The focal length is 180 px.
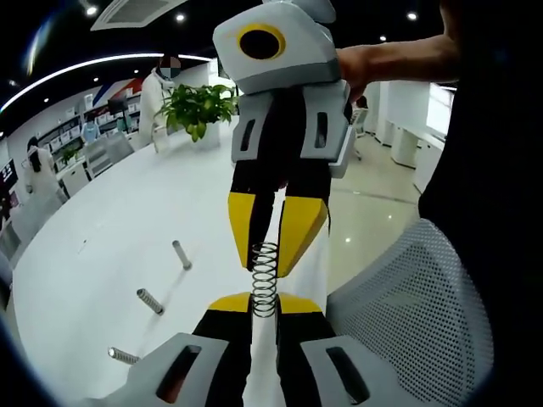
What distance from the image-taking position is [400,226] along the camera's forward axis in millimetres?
1449

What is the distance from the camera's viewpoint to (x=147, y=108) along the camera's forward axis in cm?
104.8

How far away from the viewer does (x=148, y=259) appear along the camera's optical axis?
0.907 ft

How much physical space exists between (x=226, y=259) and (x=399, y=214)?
2.023 m

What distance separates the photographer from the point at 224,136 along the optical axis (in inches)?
37.20

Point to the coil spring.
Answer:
[264, 280]

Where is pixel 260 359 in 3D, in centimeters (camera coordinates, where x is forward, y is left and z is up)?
(15.9, 0.7, -17.6)

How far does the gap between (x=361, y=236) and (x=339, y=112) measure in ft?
5.094

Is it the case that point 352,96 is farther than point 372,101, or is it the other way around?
point 372,101

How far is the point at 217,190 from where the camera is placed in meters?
0.464

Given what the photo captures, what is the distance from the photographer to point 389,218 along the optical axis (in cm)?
156.4

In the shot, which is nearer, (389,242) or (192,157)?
(192,157)

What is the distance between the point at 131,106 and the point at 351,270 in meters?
5.957

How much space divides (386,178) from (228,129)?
2371 mm

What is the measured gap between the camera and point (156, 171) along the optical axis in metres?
0.611

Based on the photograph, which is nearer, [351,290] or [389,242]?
[351,290]

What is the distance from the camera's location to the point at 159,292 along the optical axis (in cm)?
22.7

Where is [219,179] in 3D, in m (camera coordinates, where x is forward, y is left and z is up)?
(0.515, 0.141, 0.095)
